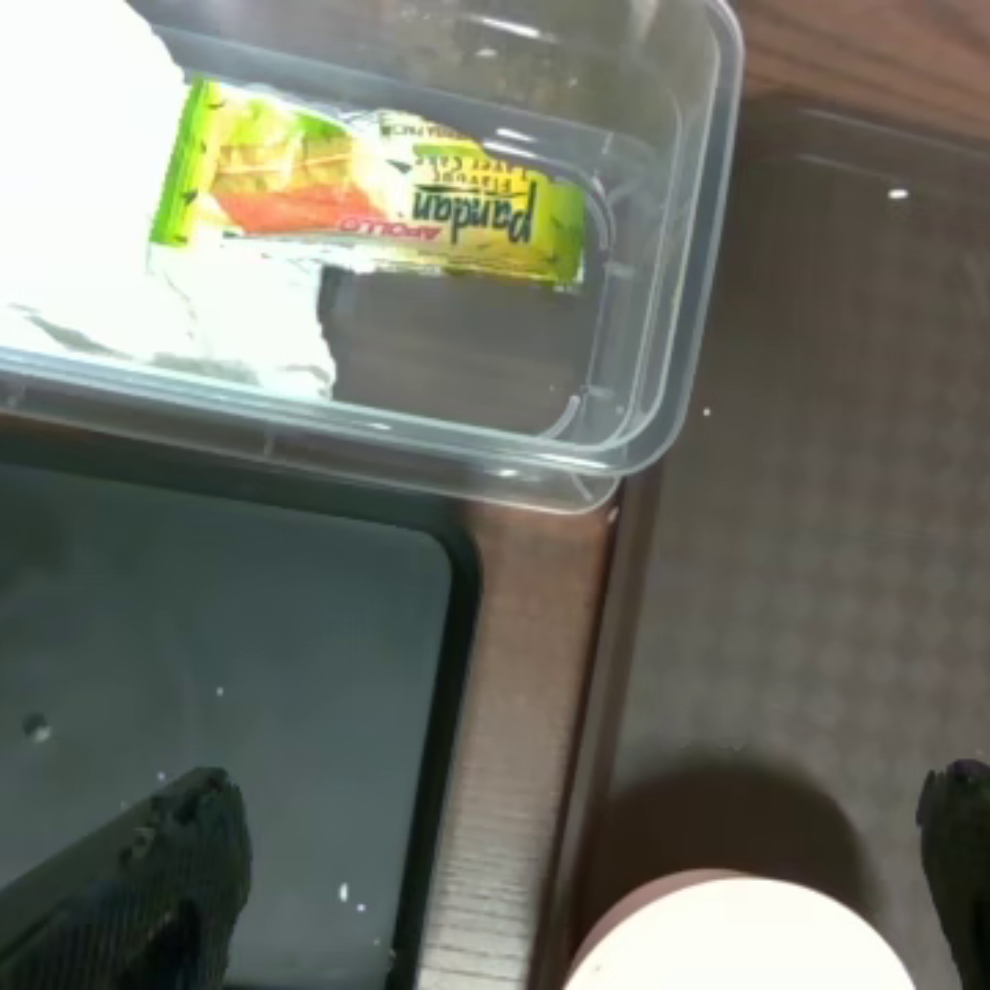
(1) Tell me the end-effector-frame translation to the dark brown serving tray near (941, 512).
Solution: right: 13.6 cm, down: 8.0 cm, forward: 22.7 cm
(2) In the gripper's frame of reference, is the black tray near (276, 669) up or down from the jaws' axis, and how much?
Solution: down: 11.2 cm
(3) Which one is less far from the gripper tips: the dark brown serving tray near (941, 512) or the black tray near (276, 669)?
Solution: the black tray
